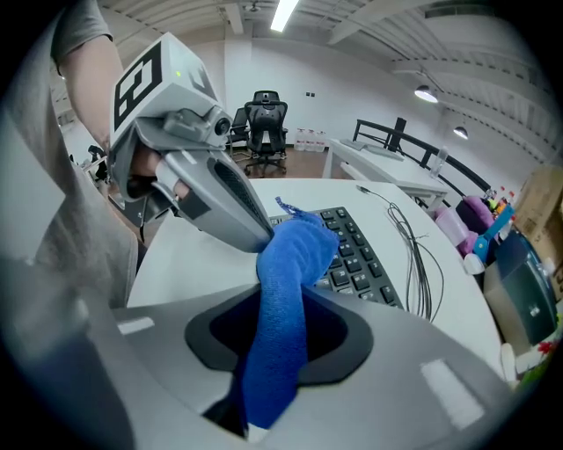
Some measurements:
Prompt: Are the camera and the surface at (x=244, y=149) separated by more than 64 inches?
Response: Yes

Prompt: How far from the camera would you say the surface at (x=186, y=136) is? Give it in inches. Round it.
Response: 3 inches from the camera.

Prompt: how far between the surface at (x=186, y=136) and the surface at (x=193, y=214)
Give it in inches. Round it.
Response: Looks like 2 inches.

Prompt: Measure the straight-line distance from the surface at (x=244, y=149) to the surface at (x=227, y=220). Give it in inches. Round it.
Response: approx 131 inches

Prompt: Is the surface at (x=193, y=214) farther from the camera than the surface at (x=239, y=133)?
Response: No

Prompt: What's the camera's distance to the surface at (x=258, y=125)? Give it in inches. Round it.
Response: Close to 56 inches.

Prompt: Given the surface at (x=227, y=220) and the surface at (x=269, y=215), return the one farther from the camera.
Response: The surface at (x=269, y=215) is further.

